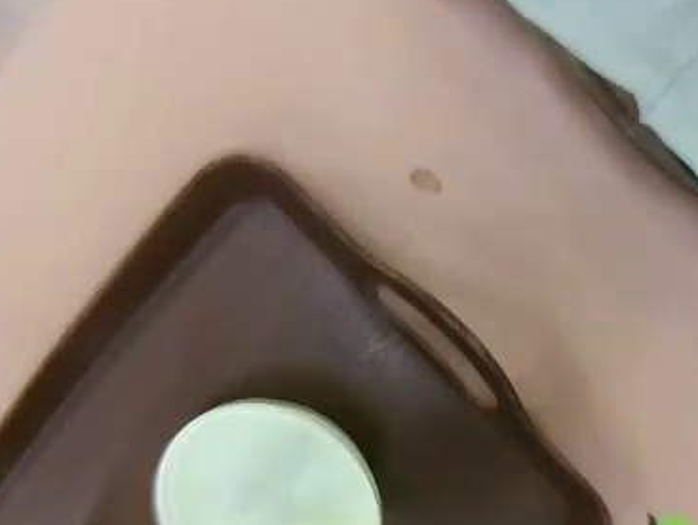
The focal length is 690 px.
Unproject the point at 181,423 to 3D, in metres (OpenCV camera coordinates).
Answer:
(-0.096, 0.090, 0.378)

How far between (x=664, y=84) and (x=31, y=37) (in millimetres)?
352

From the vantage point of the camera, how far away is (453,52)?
12.92 inches

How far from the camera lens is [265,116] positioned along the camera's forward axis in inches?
13.81

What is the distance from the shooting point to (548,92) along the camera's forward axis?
32.1 cm

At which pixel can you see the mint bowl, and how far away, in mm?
(269, 503), 330 mm

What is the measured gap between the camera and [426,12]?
1.077 ft

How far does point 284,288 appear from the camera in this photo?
1.167 ft

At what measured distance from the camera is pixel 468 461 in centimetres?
34.7

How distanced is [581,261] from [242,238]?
0.173 metres

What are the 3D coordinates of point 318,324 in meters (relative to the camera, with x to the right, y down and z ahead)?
(-0.016, 0.032, 0.354)

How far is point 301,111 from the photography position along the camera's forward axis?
0.347 meters

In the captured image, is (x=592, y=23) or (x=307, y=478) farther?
(x=307, y=478)

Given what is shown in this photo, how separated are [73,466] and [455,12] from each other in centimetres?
34.5

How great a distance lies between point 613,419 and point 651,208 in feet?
0.365

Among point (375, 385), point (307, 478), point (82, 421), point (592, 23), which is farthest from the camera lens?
point (82, 421)

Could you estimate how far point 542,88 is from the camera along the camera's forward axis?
32.1cm
